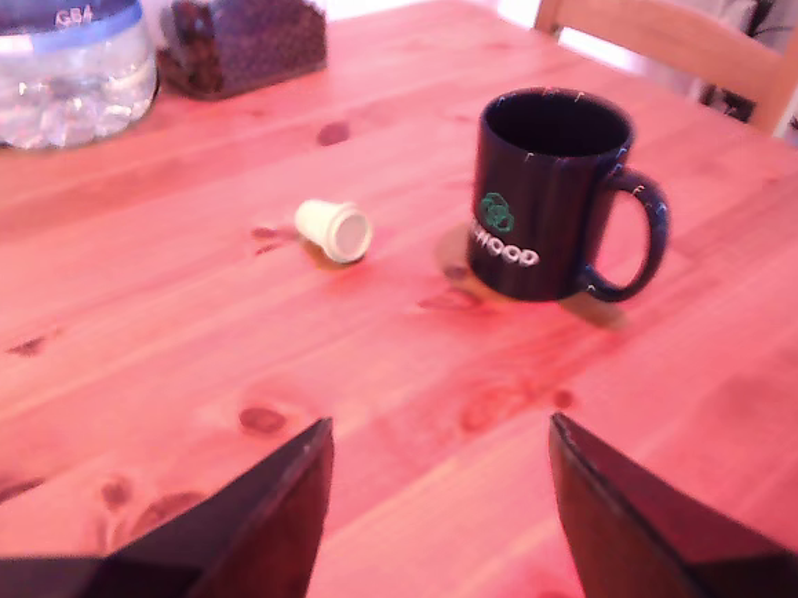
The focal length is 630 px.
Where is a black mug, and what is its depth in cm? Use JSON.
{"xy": [551, 181], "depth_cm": 31.7}
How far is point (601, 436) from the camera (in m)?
0.300
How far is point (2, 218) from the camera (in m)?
0.413
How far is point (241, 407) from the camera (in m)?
0.306
